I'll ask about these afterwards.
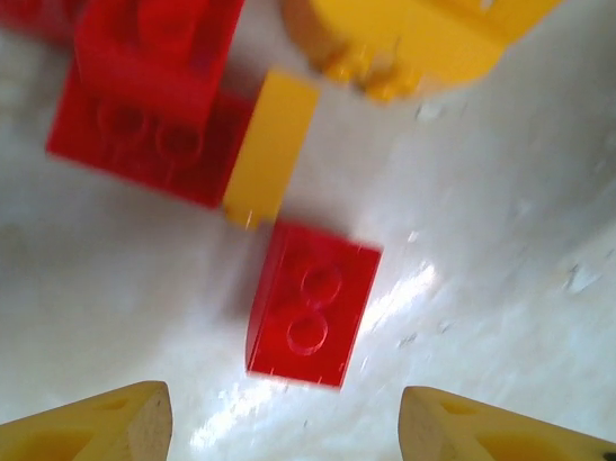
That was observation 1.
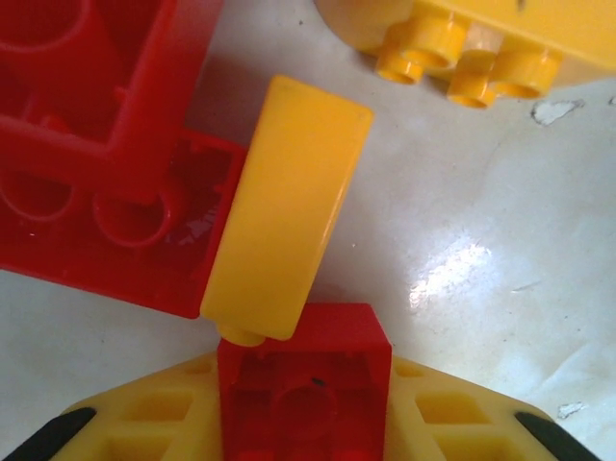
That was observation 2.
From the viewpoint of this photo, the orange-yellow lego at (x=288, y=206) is 2.2 inches away.
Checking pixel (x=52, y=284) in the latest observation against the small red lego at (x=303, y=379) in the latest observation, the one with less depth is the small red lego at (x=303, y=379) in the latest observation.
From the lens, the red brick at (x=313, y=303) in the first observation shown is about 5.4 inches away.
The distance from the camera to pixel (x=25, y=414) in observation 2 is 3.8 inches.
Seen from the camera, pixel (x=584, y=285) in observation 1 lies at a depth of 7.5 inches.
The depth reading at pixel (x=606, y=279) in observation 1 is 7.6 inches.
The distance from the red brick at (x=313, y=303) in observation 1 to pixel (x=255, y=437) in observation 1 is 2.5 inches.
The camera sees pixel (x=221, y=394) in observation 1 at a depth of 6.1 inches.
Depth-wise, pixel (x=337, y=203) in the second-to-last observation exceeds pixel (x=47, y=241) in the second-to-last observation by 0.9 inches.
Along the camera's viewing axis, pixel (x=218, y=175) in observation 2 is 2.5 inches out.
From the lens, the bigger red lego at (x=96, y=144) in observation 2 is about 1.6 inches away.
